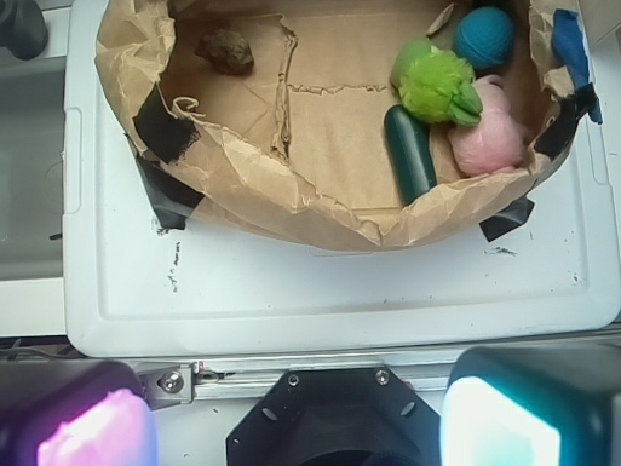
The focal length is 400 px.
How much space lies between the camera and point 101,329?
0.274 m

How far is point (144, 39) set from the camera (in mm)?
195

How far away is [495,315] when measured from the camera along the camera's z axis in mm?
285

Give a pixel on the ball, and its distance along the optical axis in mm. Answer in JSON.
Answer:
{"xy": [486, 36], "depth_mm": 270}

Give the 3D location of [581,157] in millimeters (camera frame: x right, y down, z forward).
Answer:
(206, -57, 303)

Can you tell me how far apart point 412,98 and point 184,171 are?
0.520 ft

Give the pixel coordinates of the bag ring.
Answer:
(279, 189)

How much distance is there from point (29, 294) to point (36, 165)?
109mm

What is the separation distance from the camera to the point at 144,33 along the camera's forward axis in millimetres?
195

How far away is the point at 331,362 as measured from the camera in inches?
10.91

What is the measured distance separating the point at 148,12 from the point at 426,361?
0.899 ft

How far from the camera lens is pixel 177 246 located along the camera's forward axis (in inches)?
11.14

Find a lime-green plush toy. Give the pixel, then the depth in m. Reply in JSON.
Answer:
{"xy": [437, 82], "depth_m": 0.249}

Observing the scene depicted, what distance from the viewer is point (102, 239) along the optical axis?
0.282 meters

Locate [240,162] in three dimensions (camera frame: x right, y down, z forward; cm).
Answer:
(-3.0, -3.0, 16.9)

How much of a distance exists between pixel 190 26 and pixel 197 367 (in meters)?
0.256

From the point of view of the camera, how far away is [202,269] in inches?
11.09
